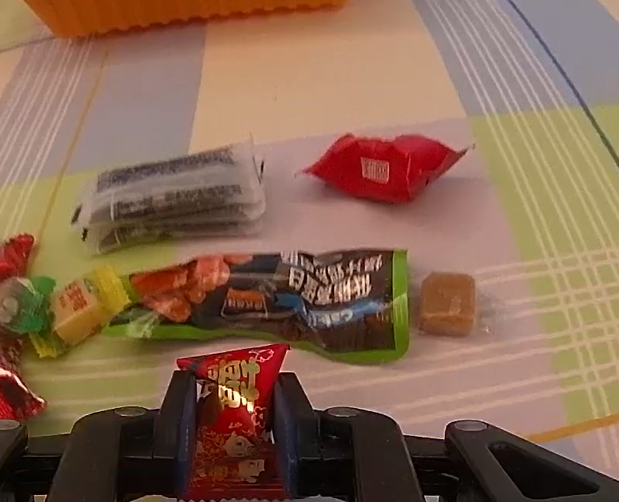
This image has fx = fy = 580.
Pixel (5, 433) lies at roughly 80 mm from the camera.
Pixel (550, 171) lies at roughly 262 mm from the camera.
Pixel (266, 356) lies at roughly 138 mm from the camera.
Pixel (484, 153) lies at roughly 274 mm from the camera.
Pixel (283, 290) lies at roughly 205 mm from the camera.
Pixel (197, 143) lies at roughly 296 mm from the camera.
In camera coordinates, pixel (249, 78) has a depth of 331 mm.
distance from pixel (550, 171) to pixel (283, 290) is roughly 148 mm
